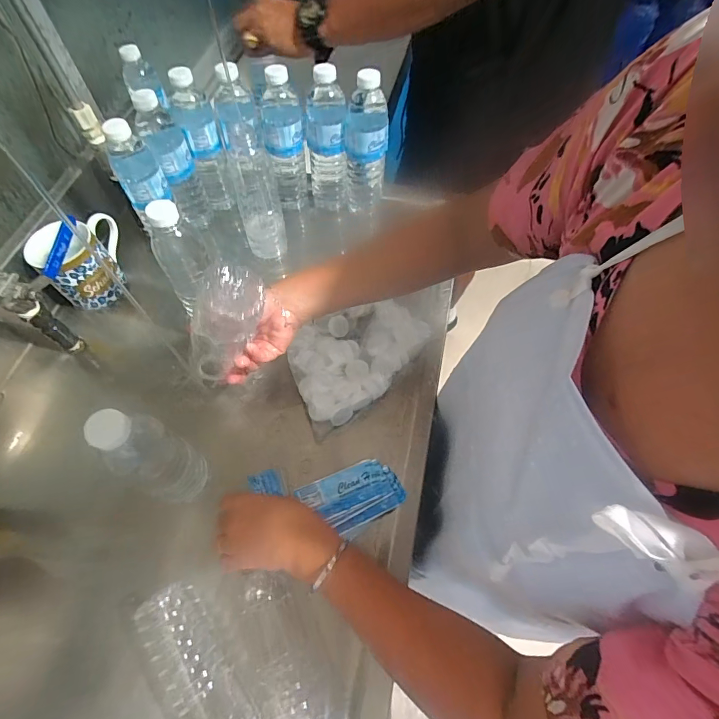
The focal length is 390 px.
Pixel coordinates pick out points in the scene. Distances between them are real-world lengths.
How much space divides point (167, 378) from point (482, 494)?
45.7 cm

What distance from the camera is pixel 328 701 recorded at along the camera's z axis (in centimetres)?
37.0

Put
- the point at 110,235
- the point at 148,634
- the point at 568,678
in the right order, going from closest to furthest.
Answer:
the point at 568,678 < the point at 148,634 < the point at 110,235

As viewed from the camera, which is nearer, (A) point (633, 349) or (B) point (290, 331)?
(A) point (633, 349)

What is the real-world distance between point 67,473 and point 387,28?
85.8 cm

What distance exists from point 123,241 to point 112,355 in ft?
0.695

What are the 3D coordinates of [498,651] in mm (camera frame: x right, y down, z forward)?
(110, 233, 307)

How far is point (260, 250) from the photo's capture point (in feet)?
2.074

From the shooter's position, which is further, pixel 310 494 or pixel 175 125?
pixel 175 125

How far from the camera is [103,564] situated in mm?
427

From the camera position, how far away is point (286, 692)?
375mm

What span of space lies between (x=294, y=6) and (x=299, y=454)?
0.684m

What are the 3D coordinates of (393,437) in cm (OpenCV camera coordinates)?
(4.2, 10.2, 50.9)

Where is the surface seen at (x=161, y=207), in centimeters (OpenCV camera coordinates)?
(-20.9, -15.8, 41.3)

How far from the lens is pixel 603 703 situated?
0.642 feet

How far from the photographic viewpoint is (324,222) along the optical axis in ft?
2.316

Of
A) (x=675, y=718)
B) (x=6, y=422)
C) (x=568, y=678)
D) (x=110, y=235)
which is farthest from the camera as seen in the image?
(x=110, y=235)

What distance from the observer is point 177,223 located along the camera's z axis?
428 millimetres

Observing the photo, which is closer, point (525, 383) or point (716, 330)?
point (716, 330)

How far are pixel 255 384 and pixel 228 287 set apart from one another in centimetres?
23.0

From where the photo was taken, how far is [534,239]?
0.341 meters

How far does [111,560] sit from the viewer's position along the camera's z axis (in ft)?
1.414

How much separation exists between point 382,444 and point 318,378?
4.76 inches
